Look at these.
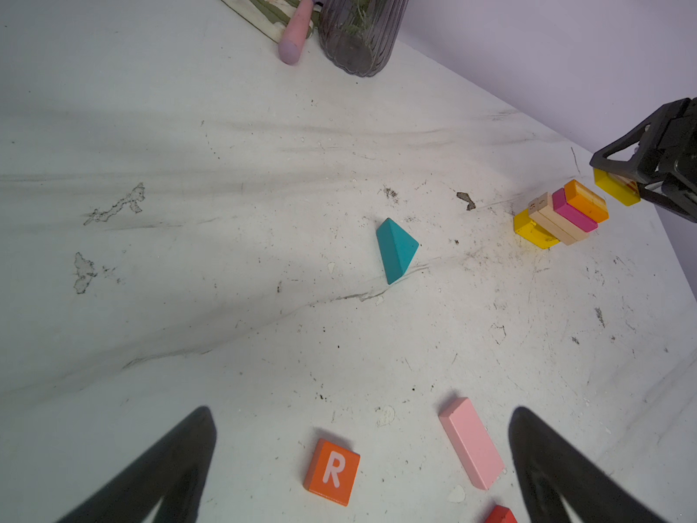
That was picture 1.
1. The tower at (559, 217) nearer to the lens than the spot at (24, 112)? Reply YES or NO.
NO
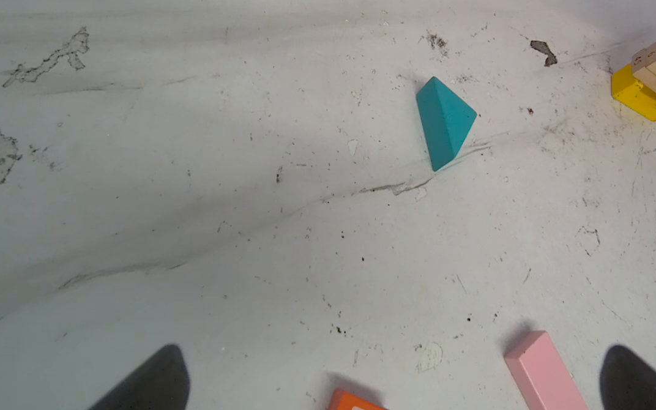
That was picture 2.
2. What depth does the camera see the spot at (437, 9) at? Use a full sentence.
The range from the camera to the spot at (437, 9) is 33.0 cm.
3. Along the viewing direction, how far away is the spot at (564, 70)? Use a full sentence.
In this image, the depth of the spot at (564, 70) is roughly 35.4 cm.
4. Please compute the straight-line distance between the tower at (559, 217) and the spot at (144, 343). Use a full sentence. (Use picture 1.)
The Euclidean distance from the tower at (559, 217) to the spot at (144, 343) measures 44.9 cm.
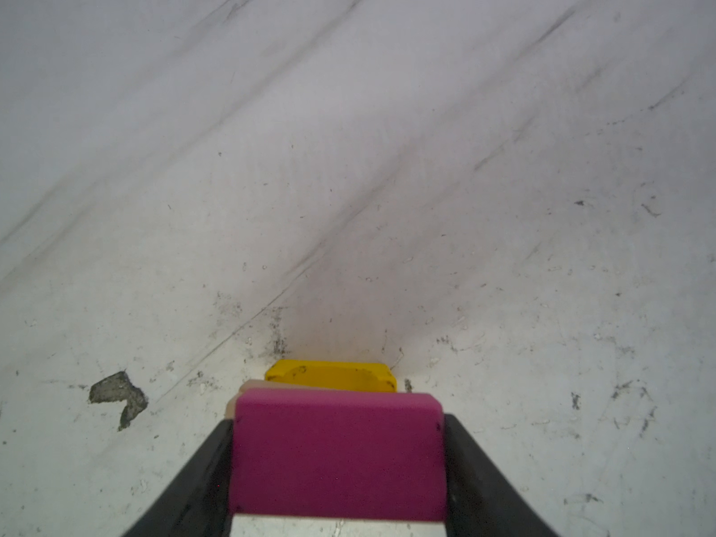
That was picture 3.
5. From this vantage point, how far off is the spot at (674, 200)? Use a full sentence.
The camera is separated from the spot at (674, 200) by 17.7 cm.
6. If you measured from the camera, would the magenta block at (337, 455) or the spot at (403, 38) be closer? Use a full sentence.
Between the magenta block at (337, 455) and the spot at (403, 38), the one more in the foreground is the magenta block at (337, 455).
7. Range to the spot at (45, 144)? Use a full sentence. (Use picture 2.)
Judging by eye, the spot at (45, 144) is 23.4 cm from the camera.
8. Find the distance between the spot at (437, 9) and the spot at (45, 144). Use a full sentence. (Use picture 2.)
Going straight from the spot at (437, 9) to the spot at (45, 144) covers 28.3 cm.
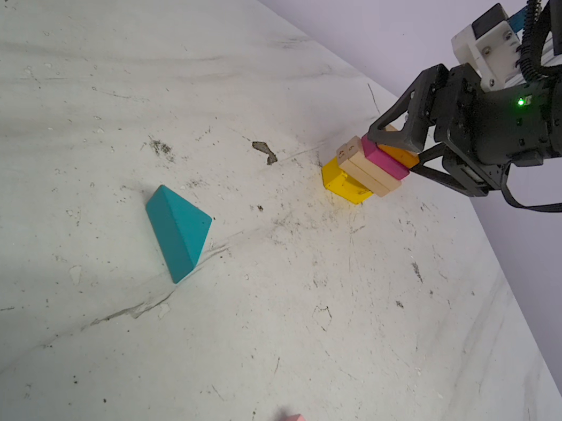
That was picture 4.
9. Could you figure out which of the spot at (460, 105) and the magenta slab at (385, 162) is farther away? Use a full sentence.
Of the two, the spot at (460, 105) and the magenta slab at (385, 162), the farther is the magenta slab at (385, 162).
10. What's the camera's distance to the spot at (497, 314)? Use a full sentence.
The spot at (497, 314) appears at a camera distance of 59.2 cm.
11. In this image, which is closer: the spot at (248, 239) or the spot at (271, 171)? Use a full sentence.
Of the spot at (271, 171) and the spot at (248, 239), the one nearer the lens is the spot at (248, 239).
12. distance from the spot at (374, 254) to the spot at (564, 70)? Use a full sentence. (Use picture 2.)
From the spot at (374, 254) to the spot at (564, 70) it is 26.3 cm.
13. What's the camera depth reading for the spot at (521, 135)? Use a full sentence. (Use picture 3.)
From where the picture was taken, the spot at (521, 135) is about 17.7 cm away.
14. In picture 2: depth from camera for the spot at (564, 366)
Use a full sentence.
The spot at (564, 366) lies at roughly 25.8 cm from the camera.
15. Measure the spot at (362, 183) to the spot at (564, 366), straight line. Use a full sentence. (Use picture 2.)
Measured in 3D, the distance from the spot at (362, 183) to the spot at (564, 366) is 16.8 cm.
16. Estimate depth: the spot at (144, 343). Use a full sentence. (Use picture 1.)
The camera is separated from the spot at (144, 343) by 20.8 cm.
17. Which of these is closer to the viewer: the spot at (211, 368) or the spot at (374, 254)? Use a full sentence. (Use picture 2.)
Looking at the spot at (211, 368) and the spot at (374, 254), the camera sits closer to the spot at (211, 368).
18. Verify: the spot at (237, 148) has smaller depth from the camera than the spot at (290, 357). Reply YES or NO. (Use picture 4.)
NO
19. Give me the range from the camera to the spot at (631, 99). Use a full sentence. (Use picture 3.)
The camera depth at the spot at (631, 99) is 18.1 cm.
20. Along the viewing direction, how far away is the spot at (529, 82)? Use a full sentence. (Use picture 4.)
The range from the camera to the spot at (529, 82) is 29.2 cm.
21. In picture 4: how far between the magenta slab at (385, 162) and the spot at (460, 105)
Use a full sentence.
The actual distance between the magenta slab at (385, 162) and the spot at (460, 105) is close to 10.2 cm.
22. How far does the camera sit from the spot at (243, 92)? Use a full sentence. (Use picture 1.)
The camera depth at the spot at (243, 92) is 32.1 cm.
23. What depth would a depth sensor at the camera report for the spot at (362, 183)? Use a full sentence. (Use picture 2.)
In camera coordinates, the spot at (362, 183) has a depth of 27.1 cm.
